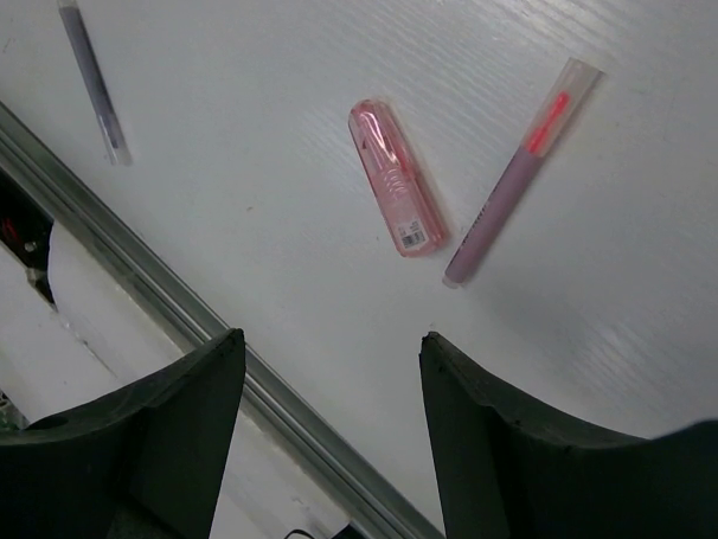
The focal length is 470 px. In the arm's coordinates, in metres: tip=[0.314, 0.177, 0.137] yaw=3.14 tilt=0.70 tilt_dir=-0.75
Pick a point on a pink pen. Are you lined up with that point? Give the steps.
Pink pen: pixel (577, 79)
Going straight down, the gripper lands at: (458, 241)
Offset right in the picture: about 0.043 m
Offset up in the picture: about 0.077 m
Picture right, in the arm's axes = (cos(yaw), sin(yaw)) = (cos(3.14), sin(3.14)) = (-1.000, 0.002)
Picture up, in the arm's axes = (-sin(yaw), cos(yaw)) = (-0.002, -1.000)
Move = offset right * picture right + offset up * picture up = 0.043 * (-1.000, 0.002) + 0.077 * (-0.002, -1.000) = (-0.043, -0.077) m
Goal = tip + move = (0.314, 0.177) + (-0.043, -0.077) = (0.271, 0.100) m
Length of the move = sqrt((-0.043)^2 + (-0.077)^2) = 0.088 m
Lined up (within 0.02 m)? 0.088 >= 0.02, so no
